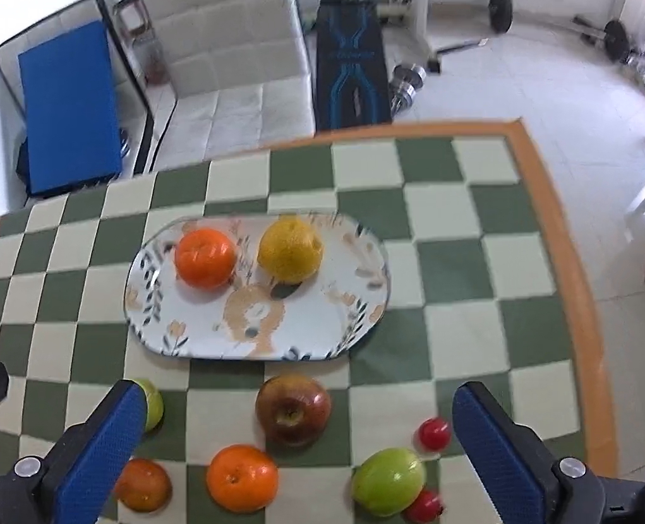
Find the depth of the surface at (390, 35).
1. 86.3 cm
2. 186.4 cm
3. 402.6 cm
2
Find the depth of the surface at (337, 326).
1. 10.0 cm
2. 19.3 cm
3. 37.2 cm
3
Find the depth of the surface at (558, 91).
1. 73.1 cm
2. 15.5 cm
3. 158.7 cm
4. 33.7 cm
3
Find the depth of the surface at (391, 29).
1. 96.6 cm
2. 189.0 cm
2
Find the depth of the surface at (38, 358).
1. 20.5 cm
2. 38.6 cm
2
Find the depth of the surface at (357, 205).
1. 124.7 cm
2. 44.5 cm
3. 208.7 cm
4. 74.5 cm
2
